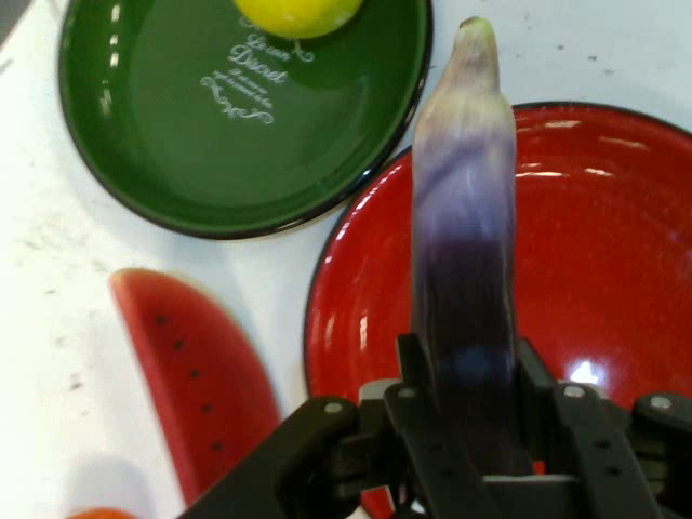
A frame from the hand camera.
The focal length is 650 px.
estimated depth of the eggplant at (466, 216) (cm) ... 15.5
distance between the eggplant at (466, 216) and the green plate at (163, 150) (cm) ... 29.4
camera-to-green plate at (163, 150) distance (cm) ... 40.6
pixel (10, 495) z distance from camera (cm) ... 40.5
pixel (586, 429)/pixel (366, 280) closer to camera ... pixel (586, 429)
pixel (663, 322) distance from lens (cm) ... 33.6
measured distance pixel (10, 495) to pixel (640, 138) (cm) ... 41.5
